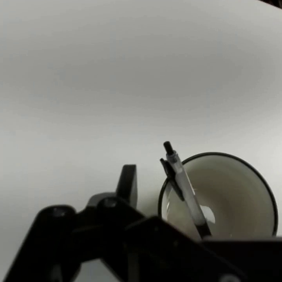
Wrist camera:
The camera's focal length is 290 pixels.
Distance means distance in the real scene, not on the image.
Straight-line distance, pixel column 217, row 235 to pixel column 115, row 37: 26.9 cm.
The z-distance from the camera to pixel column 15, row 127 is 33.3 cm.
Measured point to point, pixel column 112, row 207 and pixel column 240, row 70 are 30.6 cm apart.
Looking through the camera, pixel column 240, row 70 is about 36.1 cm away.
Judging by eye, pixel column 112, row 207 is 11.4 cm from the camera.
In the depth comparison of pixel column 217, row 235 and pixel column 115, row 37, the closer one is pixel column 217, row 235.
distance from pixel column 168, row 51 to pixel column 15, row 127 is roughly 20.5 cm
